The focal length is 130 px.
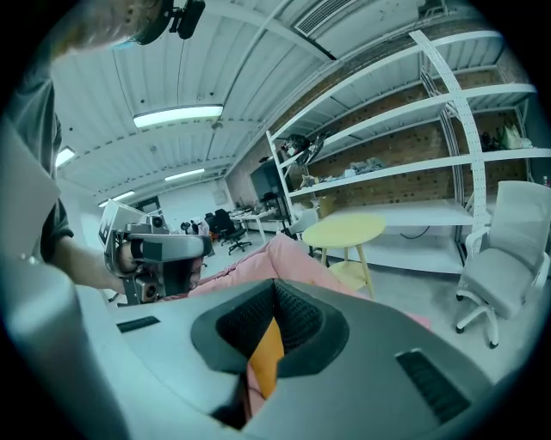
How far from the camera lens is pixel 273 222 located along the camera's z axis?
11.646ft

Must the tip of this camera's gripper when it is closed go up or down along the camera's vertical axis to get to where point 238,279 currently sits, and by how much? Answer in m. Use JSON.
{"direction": "down", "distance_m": 0.182}

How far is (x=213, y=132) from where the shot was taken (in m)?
2.491

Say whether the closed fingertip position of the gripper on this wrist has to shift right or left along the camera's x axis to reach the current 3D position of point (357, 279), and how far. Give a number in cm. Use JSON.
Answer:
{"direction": "right", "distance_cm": 66.1}

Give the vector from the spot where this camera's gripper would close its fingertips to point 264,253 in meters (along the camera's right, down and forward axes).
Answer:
(-0.041, 0.111, 0.465)

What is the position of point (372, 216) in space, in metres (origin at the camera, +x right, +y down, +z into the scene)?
(0.736, -0.005, 0.853)

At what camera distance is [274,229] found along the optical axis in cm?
367.1

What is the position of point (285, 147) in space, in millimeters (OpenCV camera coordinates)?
(124, -869, 1484)

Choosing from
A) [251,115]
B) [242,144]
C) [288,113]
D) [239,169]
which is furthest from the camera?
[239,169]

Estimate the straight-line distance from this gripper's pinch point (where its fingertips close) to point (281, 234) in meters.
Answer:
0.545

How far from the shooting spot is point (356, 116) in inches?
48.83

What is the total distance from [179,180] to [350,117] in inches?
221.50

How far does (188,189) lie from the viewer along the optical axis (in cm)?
491.7

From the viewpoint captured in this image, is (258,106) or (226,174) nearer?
(258,106)

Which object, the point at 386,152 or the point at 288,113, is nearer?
the point at 386,152

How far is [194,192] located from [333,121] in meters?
5.584

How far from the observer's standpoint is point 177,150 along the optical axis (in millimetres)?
2587

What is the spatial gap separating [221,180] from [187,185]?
4.975 ft

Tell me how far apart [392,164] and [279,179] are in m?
1.678

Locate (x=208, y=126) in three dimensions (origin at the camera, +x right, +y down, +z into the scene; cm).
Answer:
(-129.9, -178.1, 207.0)

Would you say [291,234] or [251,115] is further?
[251,115]

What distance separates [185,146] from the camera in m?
2.581

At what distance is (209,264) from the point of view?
2.915m

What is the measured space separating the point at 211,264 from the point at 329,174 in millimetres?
3192

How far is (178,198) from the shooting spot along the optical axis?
4713 mm

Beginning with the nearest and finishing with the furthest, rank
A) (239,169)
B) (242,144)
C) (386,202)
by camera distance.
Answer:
(386,202), (242,144), (239,169)

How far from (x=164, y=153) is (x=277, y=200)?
3005mm
